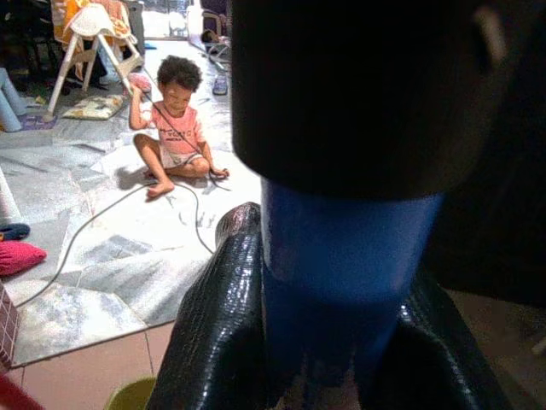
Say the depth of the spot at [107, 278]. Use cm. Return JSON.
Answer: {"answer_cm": 111.5}
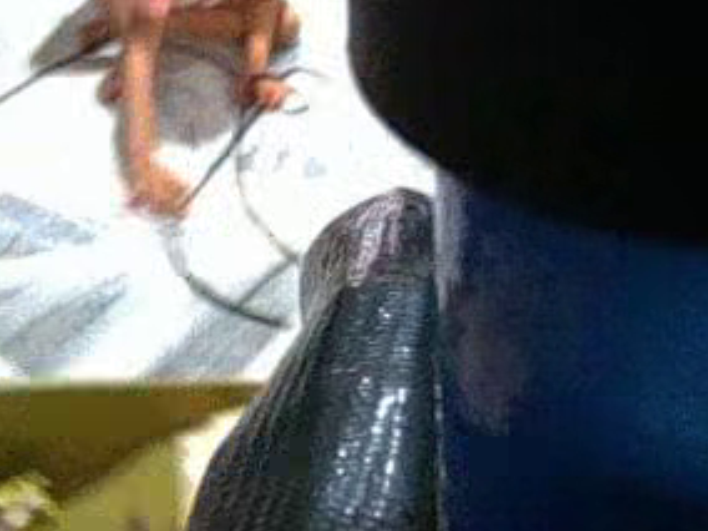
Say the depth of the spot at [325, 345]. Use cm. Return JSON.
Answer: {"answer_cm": 6.9}
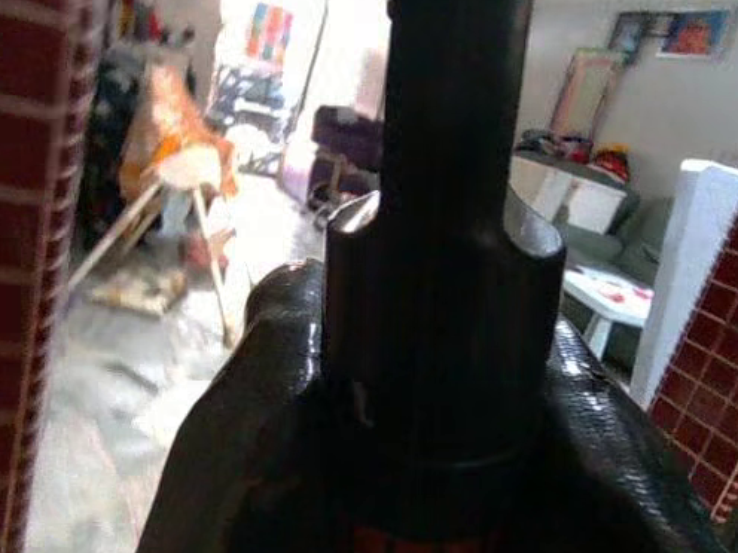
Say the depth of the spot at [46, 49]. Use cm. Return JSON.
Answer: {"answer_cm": 31.5}
